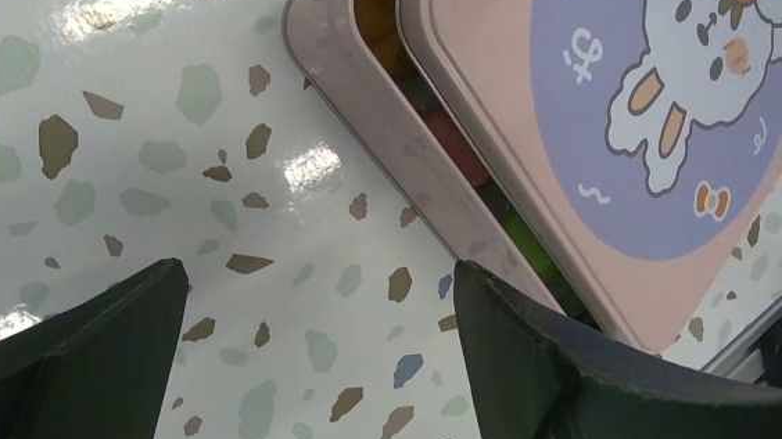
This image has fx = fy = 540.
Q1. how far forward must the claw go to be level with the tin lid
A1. 7.5cm

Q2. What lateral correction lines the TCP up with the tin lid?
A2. 8.4cm to the right

